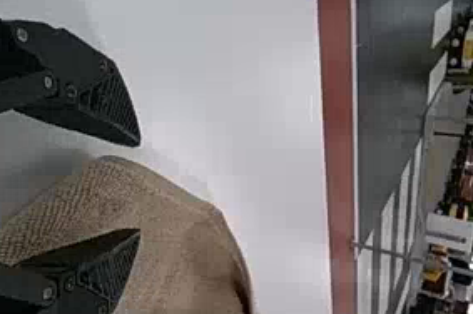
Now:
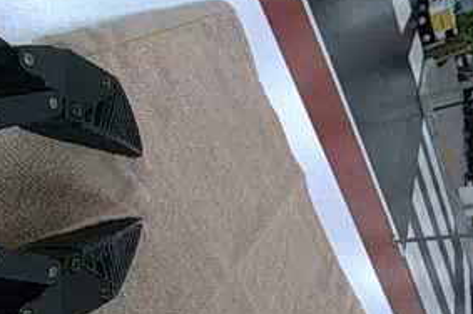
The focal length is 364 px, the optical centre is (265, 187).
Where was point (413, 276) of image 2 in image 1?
[358, 280]
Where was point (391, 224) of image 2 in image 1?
[356, 227]
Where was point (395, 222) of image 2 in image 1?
[359, 227]
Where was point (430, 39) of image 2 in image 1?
[456, 64]
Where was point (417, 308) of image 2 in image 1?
[351, 309]
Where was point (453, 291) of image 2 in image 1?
[388, 304]
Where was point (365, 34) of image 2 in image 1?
[398, 37]
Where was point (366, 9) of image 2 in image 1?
[409, 12]
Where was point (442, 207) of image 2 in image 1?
[406, 227]
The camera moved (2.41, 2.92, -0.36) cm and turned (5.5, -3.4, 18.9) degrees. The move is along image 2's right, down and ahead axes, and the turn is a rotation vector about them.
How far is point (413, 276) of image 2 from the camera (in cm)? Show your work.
Match in image 1: (358, 280)
Lens distortion: small
Without the rotation = (358, 280) rotated by (-5.5, 3.4, -18.9) degrees = (416, 279)
Shift in x = 416 - 413 = 3 px, too small to triangulate
Depth by eye: about 387.6 cm
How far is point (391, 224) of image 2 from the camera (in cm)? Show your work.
Match in image 1: (356, 227)
Lens distortion: small
Without the rotation = (356, 227) rotated by (-5.5, 3.4, -18.9) degrees = (394, 227)
Shift in x = 394 - 391 = 3 px, too small to triangulate
Depth by eye: about 353.0 cm
